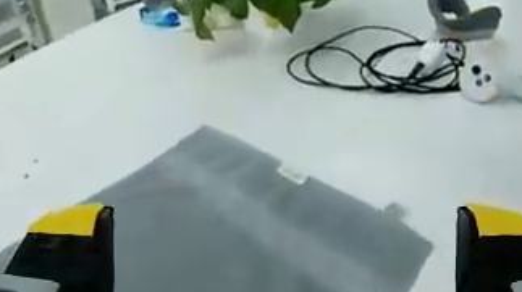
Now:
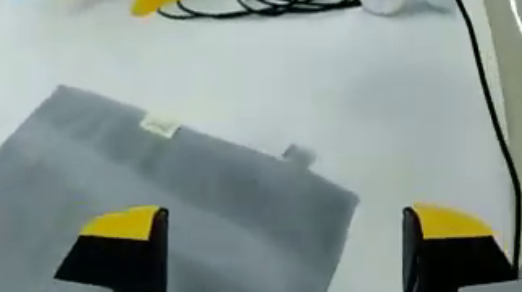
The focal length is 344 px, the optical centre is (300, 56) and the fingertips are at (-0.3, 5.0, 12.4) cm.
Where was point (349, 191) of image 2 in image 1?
[427, 240]
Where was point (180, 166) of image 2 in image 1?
[306, 208]
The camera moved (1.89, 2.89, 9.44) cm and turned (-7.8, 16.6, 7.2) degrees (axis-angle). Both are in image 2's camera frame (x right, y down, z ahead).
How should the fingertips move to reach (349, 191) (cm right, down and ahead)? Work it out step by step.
In image 1: (427, 240)
Lens distortion: too large to triangulate
Estimated depth ≈ 23.1 cm
Right of the camera ≈ 3.5 cm
Down from the camera ≈ 9.7 cm
From the fingertips = (right, down, depth) - fingertips = (3.5, 9.7, 23.1) - (-0.3, 5.0, 12.4) = (3.8, 4.7, 10.7) cm
Between the fingers? no
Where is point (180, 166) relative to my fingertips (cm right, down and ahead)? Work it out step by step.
In image 1: (306, 208)
Lens distortion: too large to triangulate
Estimated depth ≈ 25.2 cm
Right of the camera ≈ -9.5 cm
Down from the camera ≈ 8.8 cm
From the fingertips = (right, down, depth) - fingertips = (-9.5, 8.8, 25.2) - (-0.3, 5.0, 12.4) = (-9.2, 3.8, 12.8) cm
Between the fingers? no
